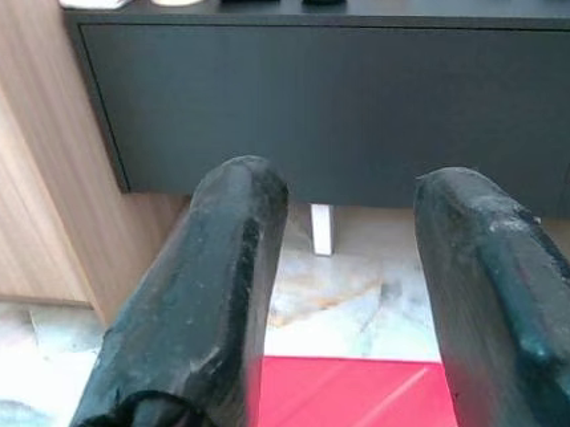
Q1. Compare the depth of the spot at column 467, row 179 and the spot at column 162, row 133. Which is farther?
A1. The spot at column 162, row 133

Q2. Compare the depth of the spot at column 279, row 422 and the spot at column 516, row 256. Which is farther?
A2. The spot at column 279, row 422

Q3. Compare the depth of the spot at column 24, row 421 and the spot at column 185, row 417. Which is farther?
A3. The spot at column 24, row 421

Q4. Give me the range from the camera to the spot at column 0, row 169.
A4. 0.832 m

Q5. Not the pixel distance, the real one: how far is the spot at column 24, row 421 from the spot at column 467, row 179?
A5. 1.031 m

